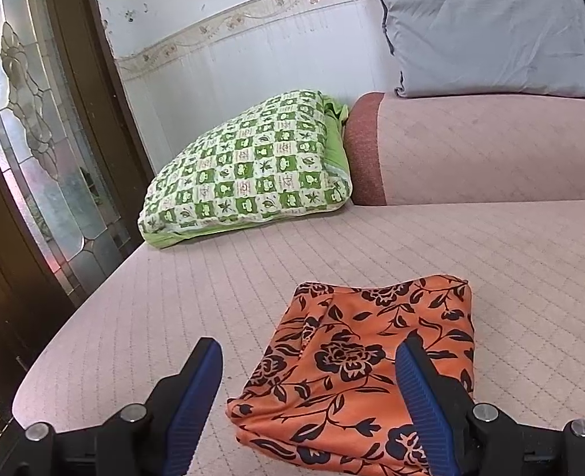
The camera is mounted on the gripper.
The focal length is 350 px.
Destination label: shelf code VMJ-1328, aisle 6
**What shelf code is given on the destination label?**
VMJ-1328

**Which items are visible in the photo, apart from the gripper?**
Cushions, a patterned cloth, a padded seat, a wall and a glass-paned panel.

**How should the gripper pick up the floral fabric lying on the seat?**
It should pinch a raised fold or an edge gently and lift slowly, so that the fabric beneath is not caught.

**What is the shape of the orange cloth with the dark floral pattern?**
It is roughly four-sided, with uneven edges and a folded side.

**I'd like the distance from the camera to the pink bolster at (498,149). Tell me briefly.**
Depth: 67.5 cm.

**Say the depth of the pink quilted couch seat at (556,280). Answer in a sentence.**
I'd say 43.5 cm.

